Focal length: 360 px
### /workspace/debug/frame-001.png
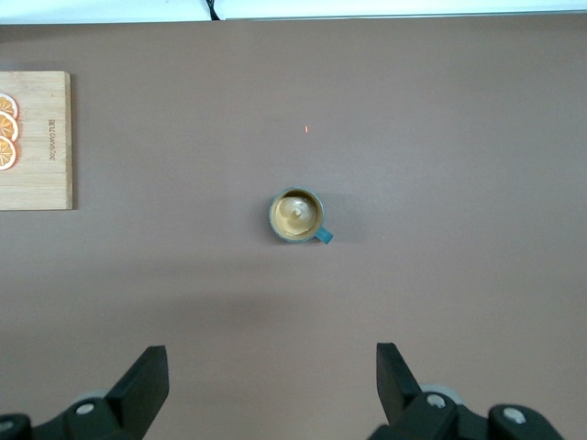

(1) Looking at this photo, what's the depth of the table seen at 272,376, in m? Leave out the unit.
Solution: 0.634
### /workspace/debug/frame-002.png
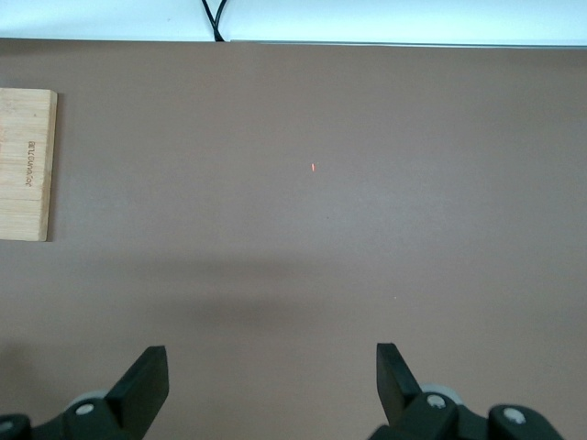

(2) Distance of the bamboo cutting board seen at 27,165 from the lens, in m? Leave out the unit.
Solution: 0.553
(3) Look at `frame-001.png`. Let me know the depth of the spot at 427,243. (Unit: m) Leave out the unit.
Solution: 0.628
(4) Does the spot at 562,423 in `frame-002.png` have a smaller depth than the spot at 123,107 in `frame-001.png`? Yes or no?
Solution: Yes.
